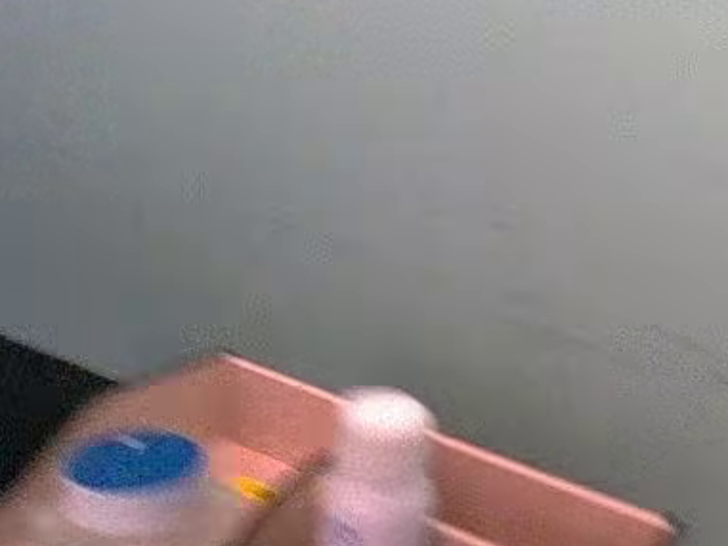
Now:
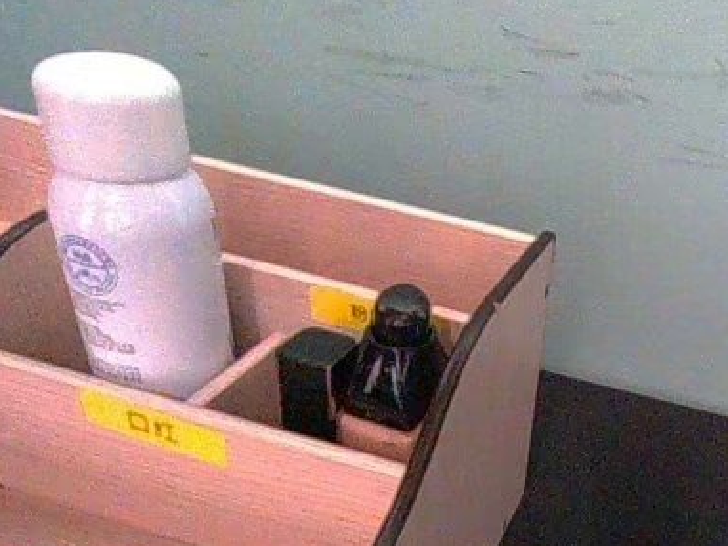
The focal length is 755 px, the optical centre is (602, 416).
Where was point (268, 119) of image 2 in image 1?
[447, 367]
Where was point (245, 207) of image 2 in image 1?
[438, 467]
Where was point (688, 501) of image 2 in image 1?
out of view
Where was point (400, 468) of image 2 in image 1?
out of view
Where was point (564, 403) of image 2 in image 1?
out of view
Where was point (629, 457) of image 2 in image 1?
out of view
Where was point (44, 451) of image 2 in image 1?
out of view
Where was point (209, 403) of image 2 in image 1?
out of view
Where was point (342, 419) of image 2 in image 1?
out of view
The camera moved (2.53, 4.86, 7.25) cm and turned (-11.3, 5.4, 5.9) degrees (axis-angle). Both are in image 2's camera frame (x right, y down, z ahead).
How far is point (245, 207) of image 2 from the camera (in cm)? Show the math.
Same point in image 1: (438, 467)
Lens distortion: small
With the camera's turn undone = (438, 467) rotated by (11.3, -5.4, -5.9) degrees = (359, 338)
Shift in y = 338 − 207 = 131 px
Pixels from centre = 338 − 416 = -78 px
Depth = (focal length × move down − pixels from centre × move ahead) / shift = (755 × 4.86 − (-78) × 7.25) / 131 = (3669.3 − (-565.5)) / 131 = 4234.8 / 131 = 32.3 cm
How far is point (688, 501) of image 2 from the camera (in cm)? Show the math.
Same point in image 1: out of view, so can't triangulate
Depth ≈ 39.1 cm
